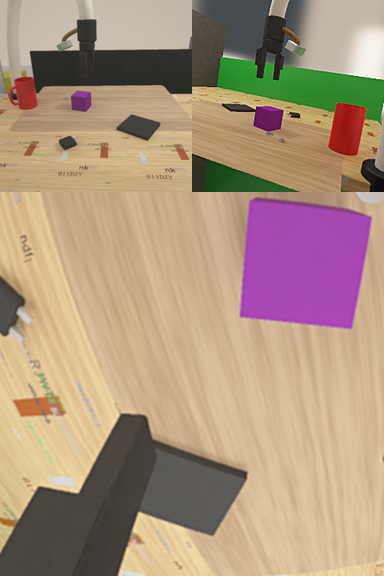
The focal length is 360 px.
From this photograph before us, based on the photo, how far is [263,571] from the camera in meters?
0.408

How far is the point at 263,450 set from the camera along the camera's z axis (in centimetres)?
29.6

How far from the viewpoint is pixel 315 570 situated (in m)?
0.391

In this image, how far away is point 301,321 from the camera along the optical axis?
0.170m

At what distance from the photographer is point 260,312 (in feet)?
0.566

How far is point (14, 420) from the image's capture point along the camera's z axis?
0.349 m

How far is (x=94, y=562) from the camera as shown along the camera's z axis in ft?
0.234

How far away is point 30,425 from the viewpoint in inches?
13.65

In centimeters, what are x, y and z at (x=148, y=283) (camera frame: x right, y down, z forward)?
(-3.1, -6.8, 23.9)

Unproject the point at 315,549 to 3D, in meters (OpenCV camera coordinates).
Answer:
(0.132, 0.195, 0.365)

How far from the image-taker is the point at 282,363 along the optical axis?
0.817ft
